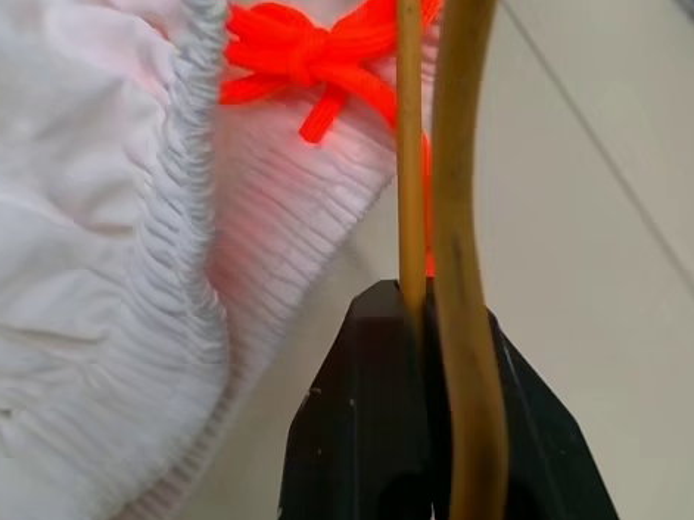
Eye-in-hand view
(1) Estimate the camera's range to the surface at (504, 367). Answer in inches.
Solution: 2.7
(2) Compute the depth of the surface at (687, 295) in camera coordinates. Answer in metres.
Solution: 0.238
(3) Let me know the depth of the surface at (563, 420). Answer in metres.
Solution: 0.066
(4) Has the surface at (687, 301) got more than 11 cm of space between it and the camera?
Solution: Yes
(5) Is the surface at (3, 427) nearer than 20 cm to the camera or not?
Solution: Yes
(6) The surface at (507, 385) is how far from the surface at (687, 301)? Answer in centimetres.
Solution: 20.8
